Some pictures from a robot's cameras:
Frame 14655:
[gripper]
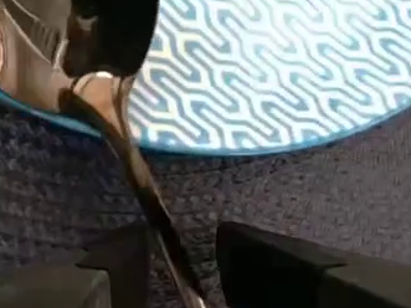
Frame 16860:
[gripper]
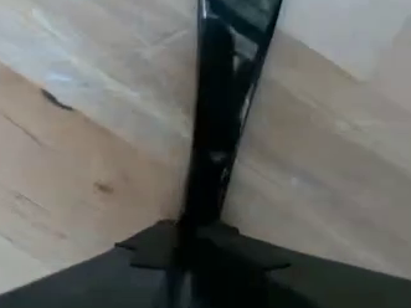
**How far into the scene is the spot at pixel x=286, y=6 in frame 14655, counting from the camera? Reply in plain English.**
120 mm or so.

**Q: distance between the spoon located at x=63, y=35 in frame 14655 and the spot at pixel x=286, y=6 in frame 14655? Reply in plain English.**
Best guess: 65 mm.

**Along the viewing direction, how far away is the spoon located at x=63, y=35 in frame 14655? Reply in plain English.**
It's 87 mm away.

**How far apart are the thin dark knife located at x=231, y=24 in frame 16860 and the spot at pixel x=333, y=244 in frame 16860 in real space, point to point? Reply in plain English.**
I'd say 69 mm.

